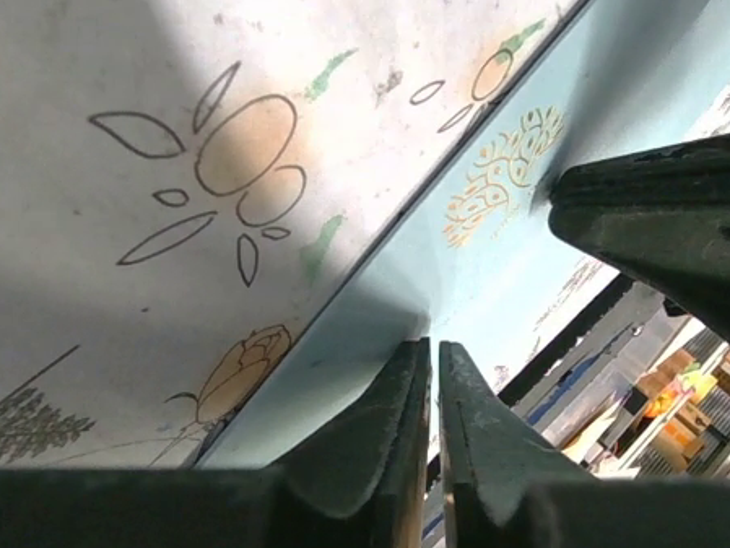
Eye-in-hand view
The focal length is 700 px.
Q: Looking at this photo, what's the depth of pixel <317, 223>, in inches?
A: 3.7
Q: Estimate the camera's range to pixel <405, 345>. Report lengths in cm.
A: 13.8
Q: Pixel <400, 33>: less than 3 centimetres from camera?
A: Nope
